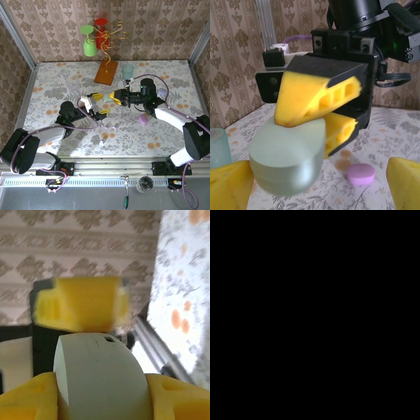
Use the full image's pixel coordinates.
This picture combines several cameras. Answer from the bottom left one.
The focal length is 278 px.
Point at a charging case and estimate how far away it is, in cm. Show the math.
Position in the image: (97, 372)
Endpoints: (59, 393), (149, 393)
Span in pixels = 149 - 59 = 90 px
True span ≈ 2.5 cm
Depth = focal length × true span / span in pixels = 278 × 2.5 / 90 = 7.7 cm
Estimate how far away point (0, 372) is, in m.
0.18
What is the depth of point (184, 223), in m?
0.52
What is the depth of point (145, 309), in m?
0.78
